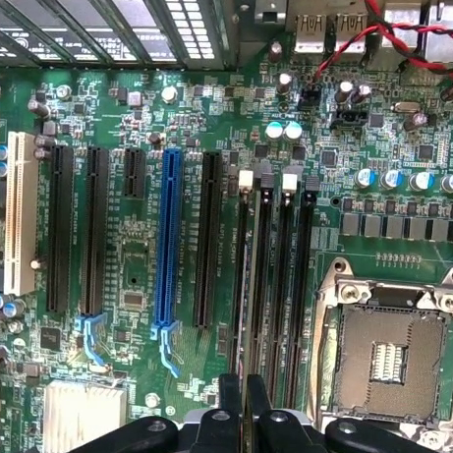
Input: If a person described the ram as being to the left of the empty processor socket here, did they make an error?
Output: no
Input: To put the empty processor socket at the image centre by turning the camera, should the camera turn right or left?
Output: right
